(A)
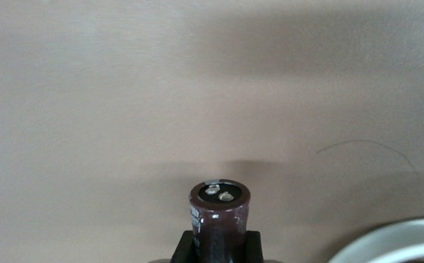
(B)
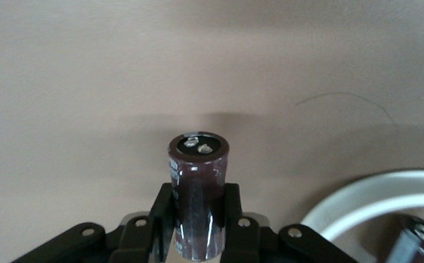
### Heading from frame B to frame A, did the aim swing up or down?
up

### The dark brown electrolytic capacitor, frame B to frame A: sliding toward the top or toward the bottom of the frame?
toward the bottom

